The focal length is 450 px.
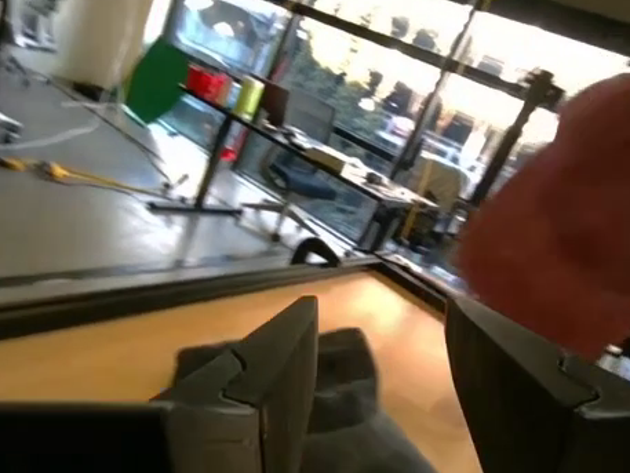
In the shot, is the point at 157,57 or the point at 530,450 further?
the point at 157,57

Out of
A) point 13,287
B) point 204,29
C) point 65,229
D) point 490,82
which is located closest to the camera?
point 13,287

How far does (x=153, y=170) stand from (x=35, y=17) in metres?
2.186

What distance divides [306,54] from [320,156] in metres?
2.026

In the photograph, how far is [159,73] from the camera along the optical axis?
352.2cm

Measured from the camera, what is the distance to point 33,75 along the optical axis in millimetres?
4626

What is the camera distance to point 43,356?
0.319 meters

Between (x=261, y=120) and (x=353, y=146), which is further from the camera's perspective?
(x=353, y=146)

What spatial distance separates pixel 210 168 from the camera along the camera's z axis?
331.8 centimetres

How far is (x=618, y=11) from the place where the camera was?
285.5 cm

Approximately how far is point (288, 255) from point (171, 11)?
3070 mm

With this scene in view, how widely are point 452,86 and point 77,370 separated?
357.6cm

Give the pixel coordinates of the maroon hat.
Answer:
[619,210]

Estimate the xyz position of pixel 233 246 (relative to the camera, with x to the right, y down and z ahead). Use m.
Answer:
(-0.550, 0.067, 3.095)

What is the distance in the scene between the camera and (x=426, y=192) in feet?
10.322

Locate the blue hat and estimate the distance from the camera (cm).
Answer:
(350,384), 34.8 cm

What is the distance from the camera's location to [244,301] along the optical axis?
515 millimetres

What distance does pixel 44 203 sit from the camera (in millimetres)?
2525

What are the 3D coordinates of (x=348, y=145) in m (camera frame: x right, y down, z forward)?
(0.291, -0.780, 3.837)
